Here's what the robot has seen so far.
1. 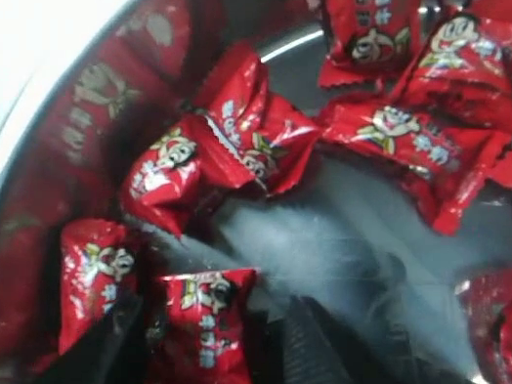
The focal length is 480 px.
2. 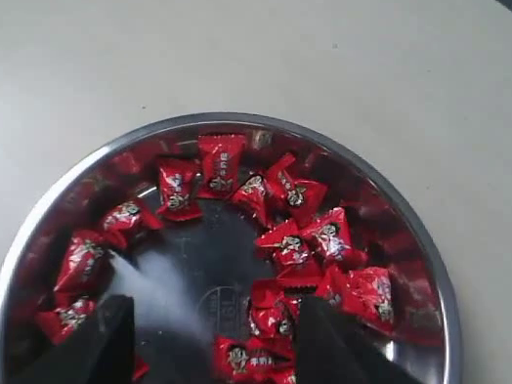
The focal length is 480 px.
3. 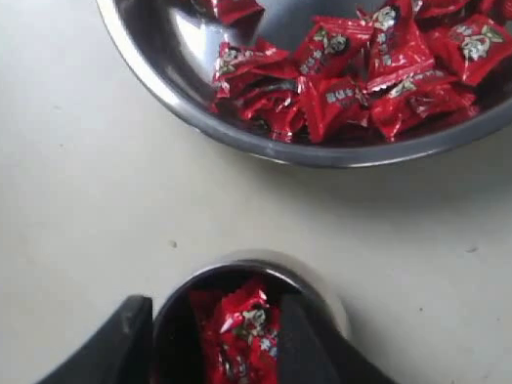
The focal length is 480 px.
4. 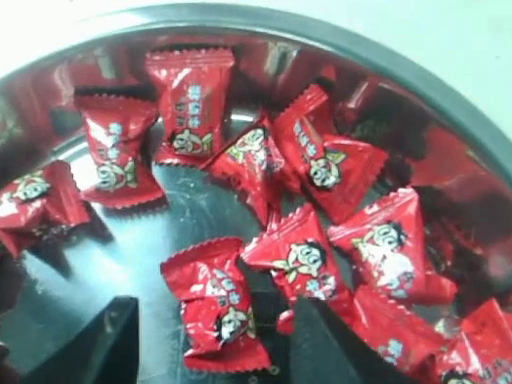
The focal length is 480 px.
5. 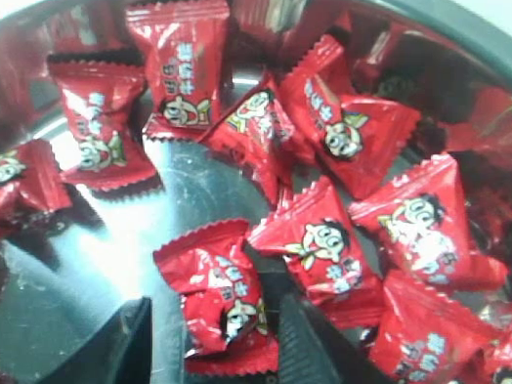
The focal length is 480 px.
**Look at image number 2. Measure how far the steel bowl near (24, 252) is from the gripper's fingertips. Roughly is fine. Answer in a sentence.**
From the fingertips, the distance to the steel bowl near (24, 252) comes to 6 inches.

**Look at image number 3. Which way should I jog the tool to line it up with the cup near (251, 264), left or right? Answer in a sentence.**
To reach the cup near (251, 264), the hand has to go right.

